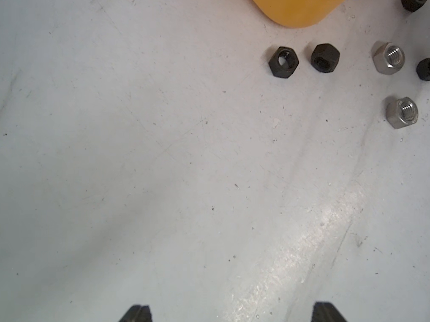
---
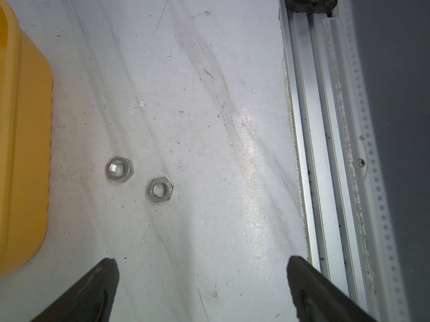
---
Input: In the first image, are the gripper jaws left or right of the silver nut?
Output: Left
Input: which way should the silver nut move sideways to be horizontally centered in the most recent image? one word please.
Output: Right
